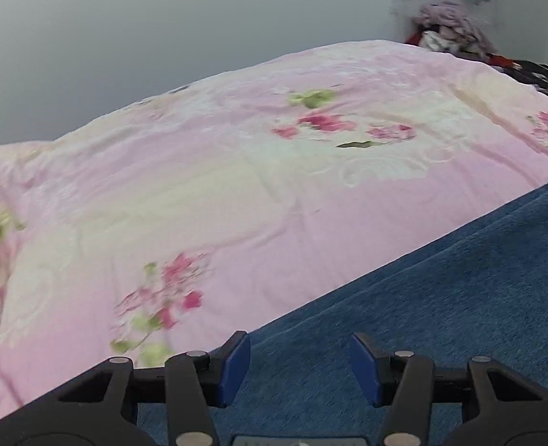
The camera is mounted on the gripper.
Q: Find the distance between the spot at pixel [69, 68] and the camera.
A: Roughly 136.7 centimetres
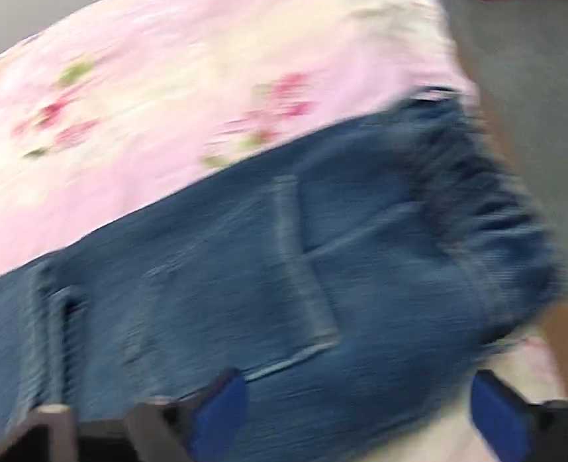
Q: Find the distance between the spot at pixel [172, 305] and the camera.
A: Roughly 32.3 centimetres
